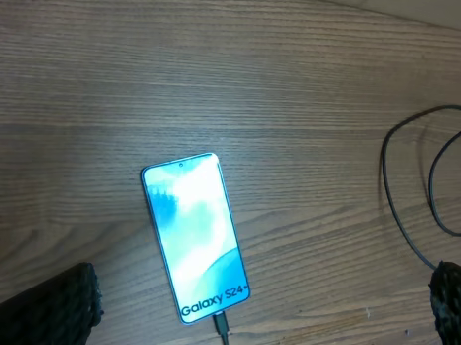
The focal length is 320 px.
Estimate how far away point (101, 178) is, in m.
0.295
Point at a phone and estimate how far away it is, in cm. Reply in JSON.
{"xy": [187, 195], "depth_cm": 31.5}
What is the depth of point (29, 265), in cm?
27.0
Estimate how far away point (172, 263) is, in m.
0.308
